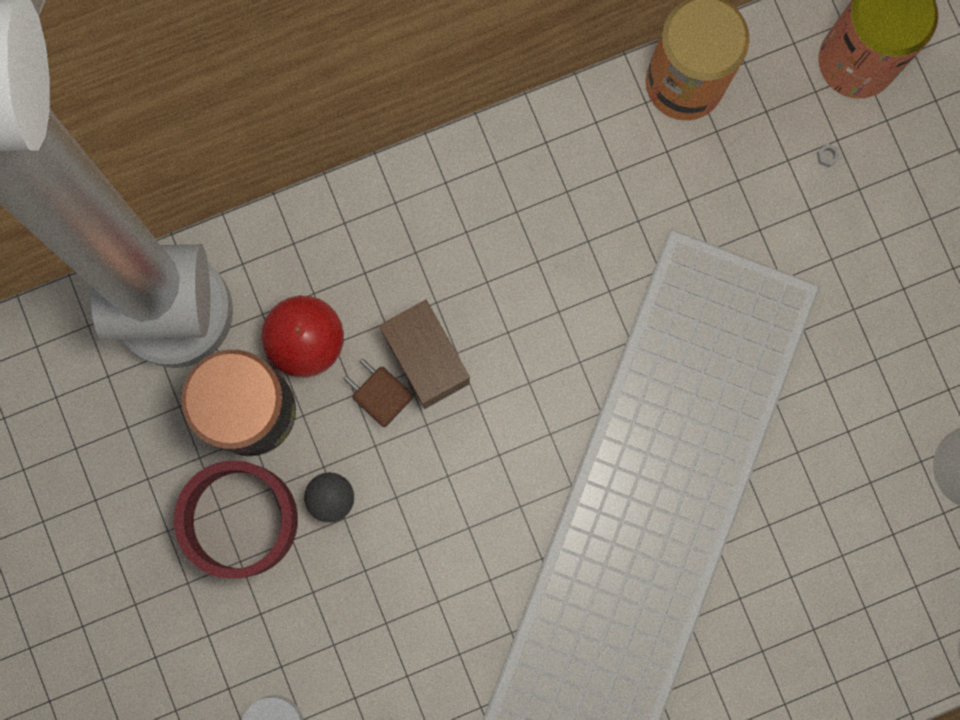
[INFO] the ball at (329, 497)–the nut at (832, 151) distance (cm): 50
[INFO] depth reading for the ball at (329, 497) (cm): 123
[INFO] the block at (425, 354) depth from viewpoint (cm): 122
[INFO] camera depth of the nut at (832, 151) (cm): 130
[INFO] 3D distance between the block at (425, 354) and the can at (238, 403) (cm): 15
